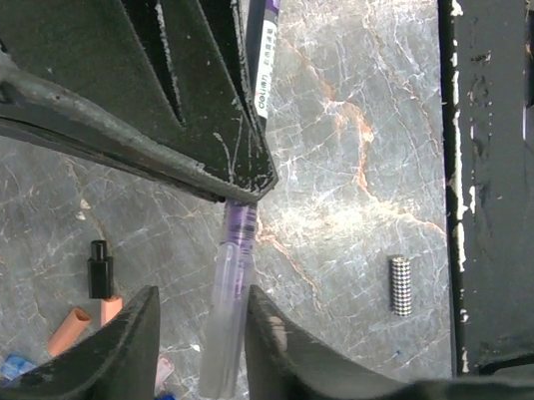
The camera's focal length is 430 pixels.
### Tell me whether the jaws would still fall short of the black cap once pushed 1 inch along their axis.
Yes

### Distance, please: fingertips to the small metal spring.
Approx. 6.1 inches

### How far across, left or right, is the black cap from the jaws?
Left: 2.3 inches

